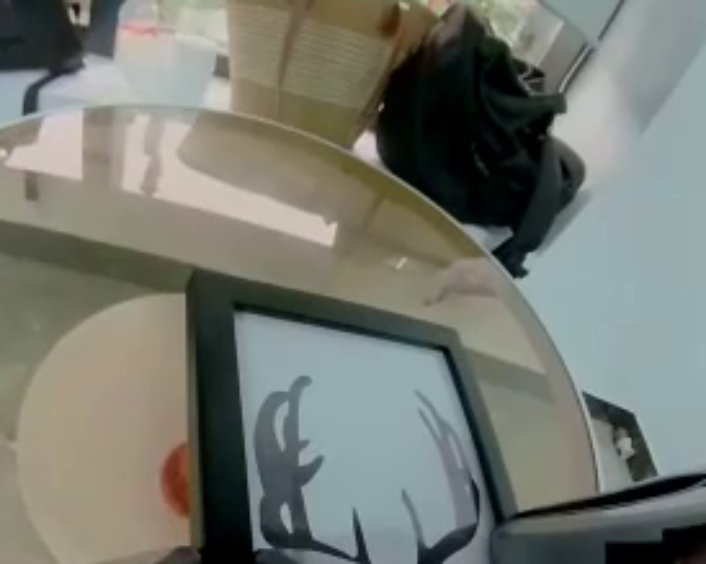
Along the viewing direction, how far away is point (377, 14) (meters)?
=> 0.578m.
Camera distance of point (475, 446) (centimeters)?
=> 16.7cm.
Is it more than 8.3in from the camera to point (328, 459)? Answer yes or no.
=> No.
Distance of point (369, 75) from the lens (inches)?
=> 24.9in.
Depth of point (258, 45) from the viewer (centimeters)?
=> 56.3cm.
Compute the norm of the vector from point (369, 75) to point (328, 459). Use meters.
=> 0.644m.
